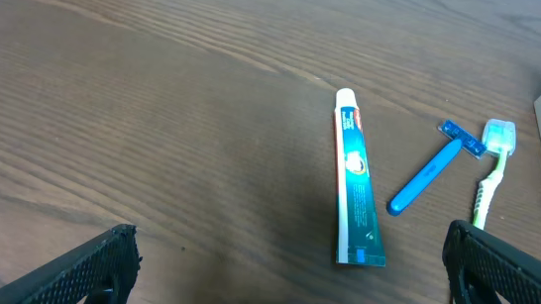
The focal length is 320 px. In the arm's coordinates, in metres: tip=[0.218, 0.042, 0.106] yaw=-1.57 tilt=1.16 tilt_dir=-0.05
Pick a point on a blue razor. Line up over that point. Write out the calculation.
Blue razor: pixel (464, 141)
Going straight down, the gripper lands: below the picture
Gap right in the picture ≈ 0.172 m
Gap up in the picture ≈ 0.136 m
Picture right, in the arm's axes = (cos(yaw), sin(yaw)) = (cos(-1.57), sin(-1.57)) = (0.001, -1.000)
Picture up, in the arm's axes = (-sin(yaw), cos(yaw)) = (1.000, 0.001)
Move = gap right · picture right + gap up · picture up = 0.172 · (0.001, -1.000) + 0.136 · (1.000, 0.001) = (0.136, -0.172) m
Target = tip + move = (0.218, 0.042) + (0.136, -0.172) = (0.354, -0.130) m
Length of the move = √(0.136² + (-0.172)²) = 0.219 m
Lined up before the move (within 0.02 m)? 0.219 ≥ 0.02, so no
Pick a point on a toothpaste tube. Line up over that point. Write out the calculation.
Toothpaste tube: pixel (360, 248)
Going straight down, the gripper lands: below the picture
Gap right in the picture ≈ 0.065 m
Gap up in the picture ≈ 0.039 m
Picture right, in the arm's axes = (cos(yaw), sin(yaw)) = (cos(-1.57), sin(-1.57)) = (0.001, -1.000)
Picture up, in the arm's axes = (-sin(yaw), cos(yaw)) = (1.000, 0.001)
Move = gap right · picture right + gap up · picture up = 0.065 · (0.001, -1.000) + 0.039 · (1.000, 0.001) = (0.039, -0.065) m
Target = tip + move = (0.218, 0.042) + (0.039, -0.065) = (0.257, -0.023) m
Length of the move = √(0.039² + (-0.065)²) = 0.076 m
Lined up before the move (within 0.02 m)? 0.076 ≥ 0.02, so no
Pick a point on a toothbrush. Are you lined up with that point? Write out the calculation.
Toothbrush: pixel (498, 135)
Going straight down, the gripper lands: below the picture
Gap right in the picture ≈ 0.203 m
Gap up in the picture ≈ 0.141 m
Picture right, in the arm's axes = (cos(yaw), sin(yaw)) = (cos(-1.57), sin(-1.57)) = (0.001, -1.000)
Picture up, in the arm's axes = (-sin(yaw), cos(yaw)) = (1.000, 0.001)
Move = gap right · picture right + gap up · picture up = 0.203 · (0.001, -1.000) + 0.141 · (1.000, 0.001) = (0.141, -0.203) m
Target = tip + move = (0.218, 0.042) + (0.141, -0.203) = (0.359, -0.161) m
Length of the move = √(0.141² + (-0.203)²) = 0.247 m
Lined up (within 0.02 m)? 0.247 ≥ 0.02, so no
